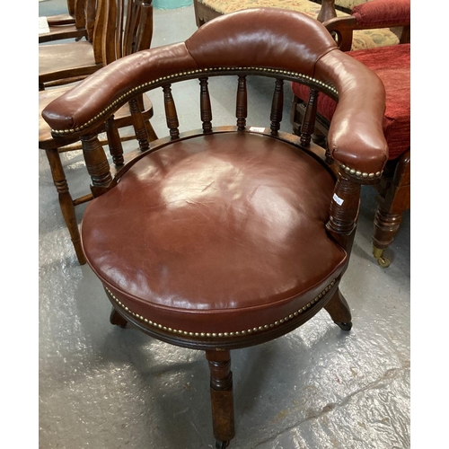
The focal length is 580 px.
Along its longest axis, the curved leather backrest @ (x=247, y=51) measures 0.6 m.
Relative to the camera, the red cushion @ (x=394, y=89) sits at a depth of 1.5 m.
The real-world width of the brown leather seat cushion @ (x=215, y=234) is close to 0.4 m.
